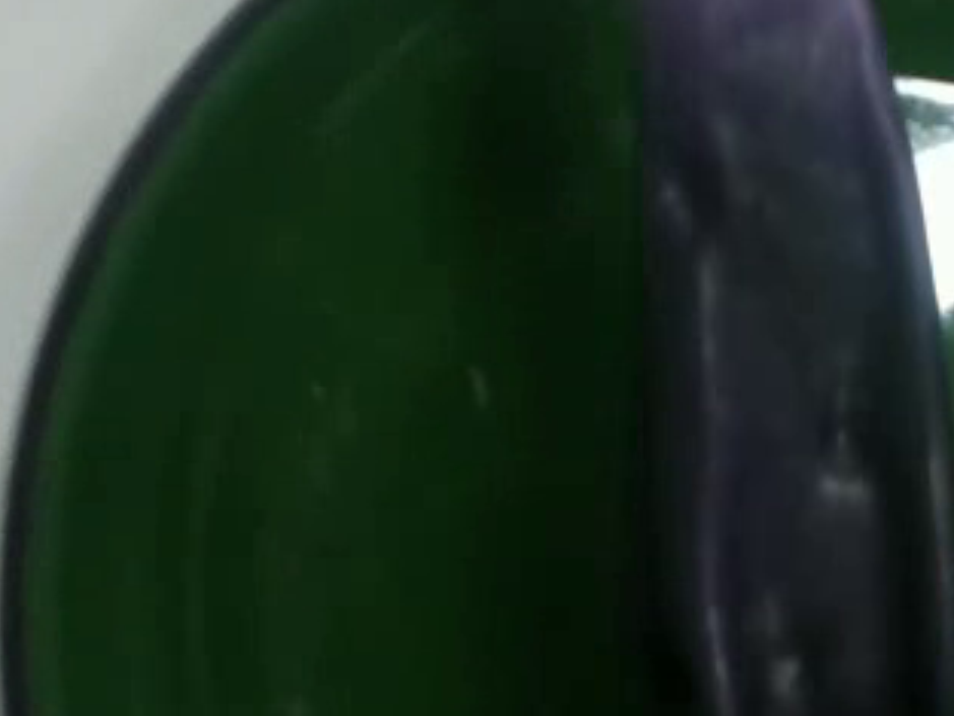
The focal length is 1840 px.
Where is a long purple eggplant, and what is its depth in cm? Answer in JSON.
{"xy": [778, 354], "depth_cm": 16.1}
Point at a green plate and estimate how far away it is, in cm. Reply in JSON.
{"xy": [288, 595], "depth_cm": 25.4}
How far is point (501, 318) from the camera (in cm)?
26.5
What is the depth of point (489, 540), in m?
0.258
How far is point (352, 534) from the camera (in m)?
0.258
